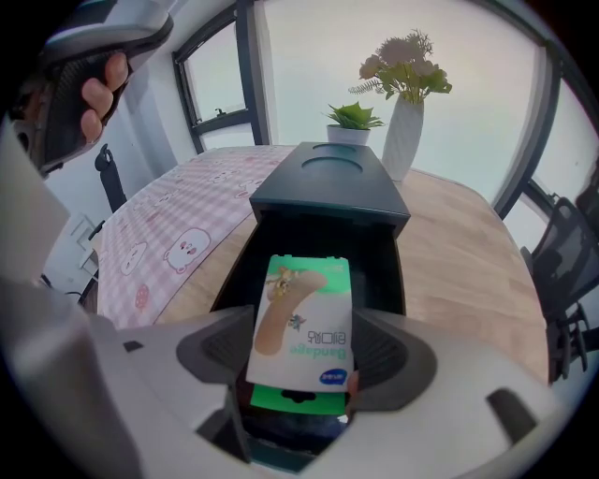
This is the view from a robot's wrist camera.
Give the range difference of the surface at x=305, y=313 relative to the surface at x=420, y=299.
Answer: Depth difference is -1.0 inches.
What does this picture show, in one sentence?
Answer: It shows a gripper's jaws around a small bandage packet at an open drawer on a table by a window.
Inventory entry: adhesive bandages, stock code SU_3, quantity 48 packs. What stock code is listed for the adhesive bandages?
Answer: The stock code listed is SU_3.
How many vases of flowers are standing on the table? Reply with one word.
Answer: One
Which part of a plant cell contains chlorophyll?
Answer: The chloroplasts
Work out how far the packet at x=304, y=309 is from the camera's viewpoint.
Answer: Roughly 3.8 inches.
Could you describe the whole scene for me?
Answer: A gripper holds a green and white bandage packet over an open dark drawer on a wooden table. A potted plant and a white vase of flowers stand behind the drawer unit, in front of large frosted windows. A pink checked cloth with cartoon faces covers the left part of the table, and a dark mesh chair is at the right.
